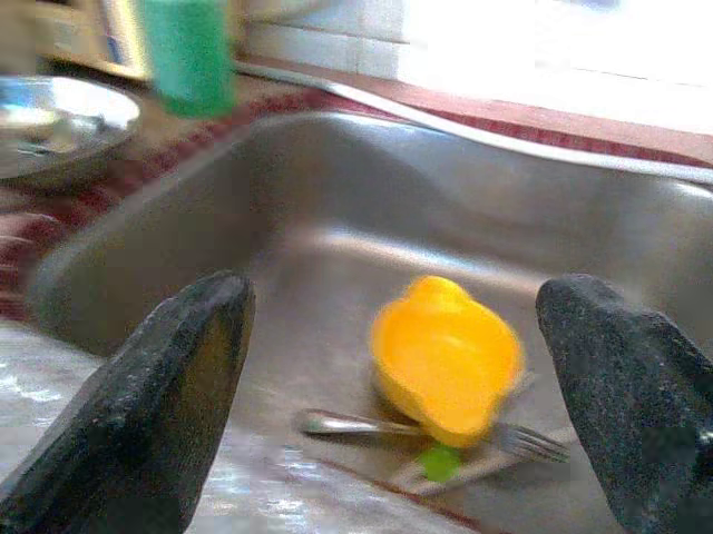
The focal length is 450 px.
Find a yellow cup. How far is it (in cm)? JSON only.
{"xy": [445, 353], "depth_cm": 33.7}
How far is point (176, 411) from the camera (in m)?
0.065
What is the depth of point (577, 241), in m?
0.385
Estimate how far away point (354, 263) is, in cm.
45.3
